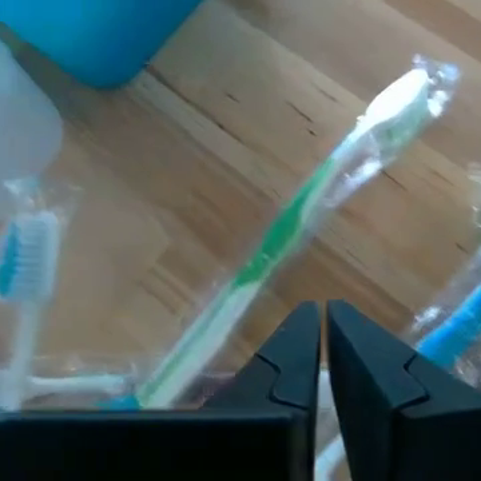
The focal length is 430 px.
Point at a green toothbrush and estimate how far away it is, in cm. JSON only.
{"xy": [409, 104], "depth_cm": 17.6}
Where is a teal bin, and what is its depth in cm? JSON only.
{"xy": [100, 38], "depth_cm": 15.9}
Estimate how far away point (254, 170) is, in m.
0.18
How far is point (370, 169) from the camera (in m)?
0.18
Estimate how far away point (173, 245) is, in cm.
17.5
